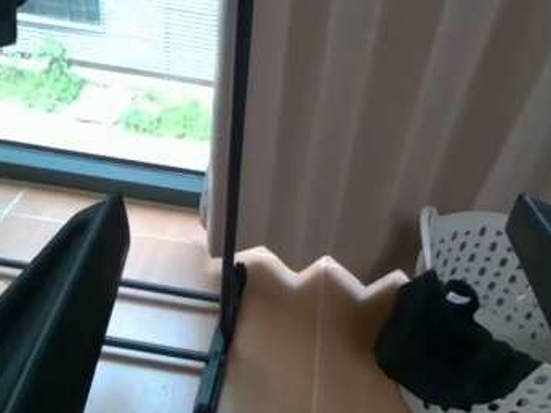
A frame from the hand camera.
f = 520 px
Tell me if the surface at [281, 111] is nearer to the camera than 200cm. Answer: yes
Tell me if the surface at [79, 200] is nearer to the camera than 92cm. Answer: no
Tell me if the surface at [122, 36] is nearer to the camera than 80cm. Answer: no
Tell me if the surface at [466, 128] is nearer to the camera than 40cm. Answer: no
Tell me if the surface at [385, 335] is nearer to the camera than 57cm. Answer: no
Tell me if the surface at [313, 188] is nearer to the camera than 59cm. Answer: no
